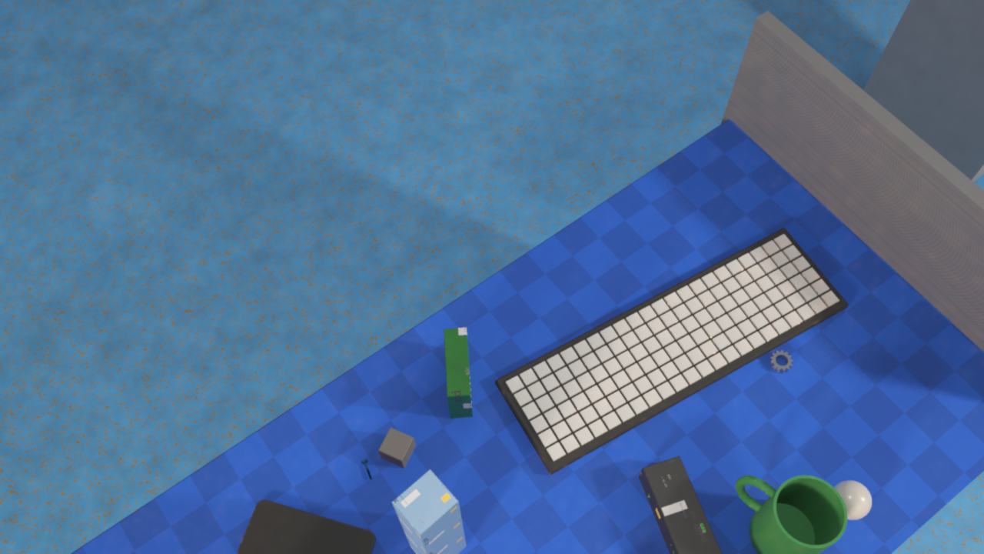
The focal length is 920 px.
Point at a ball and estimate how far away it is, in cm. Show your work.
Location: (855, 498)
Edge pixels: (848, 481), (862, 516)
Apparent size = sqrt((862 - 848)**2 + (516 - 481)**2) = 38 px
True size ~ 3.9 cm
Distance from the camera = focal length * true size / apparent size = 920 * 3.9 / 38 = 94.4 cm
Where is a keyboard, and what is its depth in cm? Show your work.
Location: (667, 348)
Edge pixels: (522, 428), (814, 263)
Apparent size = sqrt((814 - 522)**2 + (428 - 263)**2) = 335 px
True size ~ 43.2 cm
Distance from the camera = focal length * true size / apparent size = 920 * 43.2 / 335 = 118.6 cm
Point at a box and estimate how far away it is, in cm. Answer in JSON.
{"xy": [430, 517], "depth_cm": 85.0}
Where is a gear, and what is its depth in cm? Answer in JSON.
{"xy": [782, 356], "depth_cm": 112.5}
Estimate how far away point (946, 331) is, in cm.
114.4
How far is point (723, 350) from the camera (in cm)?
112.1
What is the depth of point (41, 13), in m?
2.27
